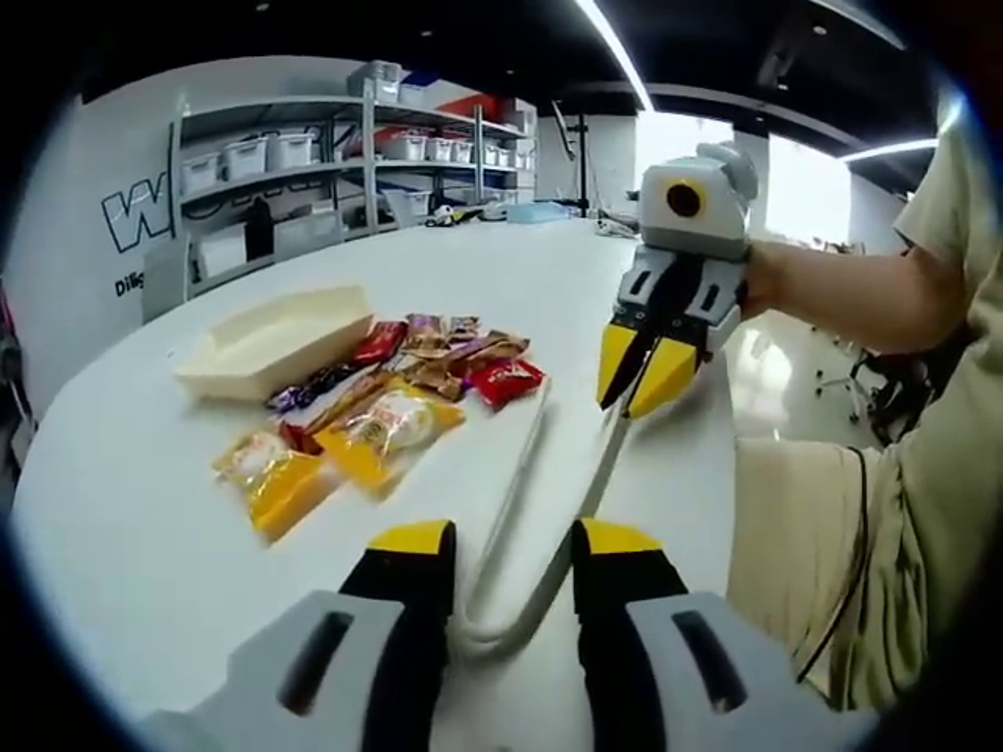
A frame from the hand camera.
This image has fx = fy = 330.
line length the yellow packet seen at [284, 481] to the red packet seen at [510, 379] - 14 cm
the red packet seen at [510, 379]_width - 2 cm
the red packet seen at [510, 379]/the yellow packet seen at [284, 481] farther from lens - the red packet
